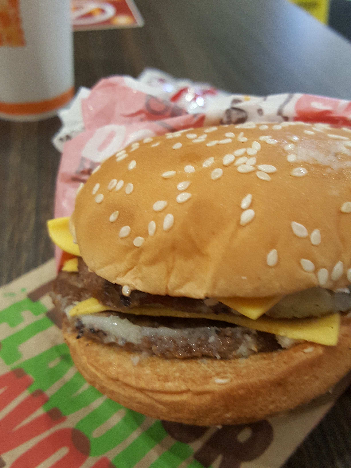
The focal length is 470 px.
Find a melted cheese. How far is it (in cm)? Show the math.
Pixel: (262, 324)
Endpoints: (71, 309), (337, 331)
Size in the image = √((337 - 71)² + (331 - 309)²) = 267 px
Real size ≈ 8.5 cm
Distance = focal length · real size / size in the image = 470 · 8.5 / 267 = 15.0 cm
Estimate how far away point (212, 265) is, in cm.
14.0
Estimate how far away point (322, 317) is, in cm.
15.1
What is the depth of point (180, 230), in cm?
14.5
